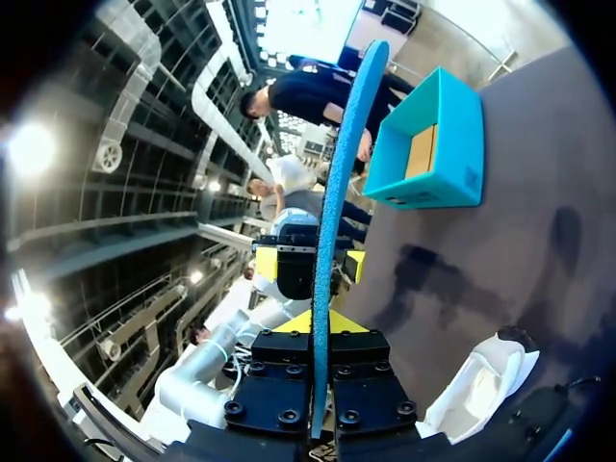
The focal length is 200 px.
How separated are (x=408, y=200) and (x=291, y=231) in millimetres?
352

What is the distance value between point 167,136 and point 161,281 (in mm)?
3561

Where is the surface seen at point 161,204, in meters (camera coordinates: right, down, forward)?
(-3.894, -0.782, 3.750)

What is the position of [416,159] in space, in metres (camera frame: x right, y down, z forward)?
(0.321, -0.263, 0.600)

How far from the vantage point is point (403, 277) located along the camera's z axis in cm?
52.7

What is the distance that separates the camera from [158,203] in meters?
3.63

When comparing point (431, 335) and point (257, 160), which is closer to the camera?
point (431, 335)

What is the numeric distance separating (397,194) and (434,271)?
214 mm

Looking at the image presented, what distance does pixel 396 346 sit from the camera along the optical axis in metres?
0.45

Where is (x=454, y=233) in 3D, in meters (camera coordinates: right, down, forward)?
(0.290, -0.007, 0.374)

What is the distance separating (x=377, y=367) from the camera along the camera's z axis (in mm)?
65

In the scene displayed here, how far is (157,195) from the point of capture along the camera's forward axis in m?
3.52

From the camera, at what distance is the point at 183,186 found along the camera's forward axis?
14.257 feet

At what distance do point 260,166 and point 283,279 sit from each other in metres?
7.13

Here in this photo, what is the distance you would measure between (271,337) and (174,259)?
5.97 metres

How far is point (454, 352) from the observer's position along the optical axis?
0.27 m

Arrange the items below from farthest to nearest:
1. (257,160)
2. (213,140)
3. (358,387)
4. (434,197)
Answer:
(257,160) → (213,140) → (434,197) → (358,387)

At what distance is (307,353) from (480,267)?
0.36m

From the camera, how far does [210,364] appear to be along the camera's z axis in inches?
14.07

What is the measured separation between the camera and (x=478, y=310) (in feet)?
0.83

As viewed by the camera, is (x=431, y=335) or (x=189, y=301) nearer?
(x=431, y=335)

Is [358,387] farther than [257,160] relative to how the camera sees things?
No

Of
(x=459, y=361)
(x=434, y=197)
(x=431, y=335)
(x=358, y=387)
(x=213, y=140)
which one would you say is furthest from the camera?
(x=213, y=140)
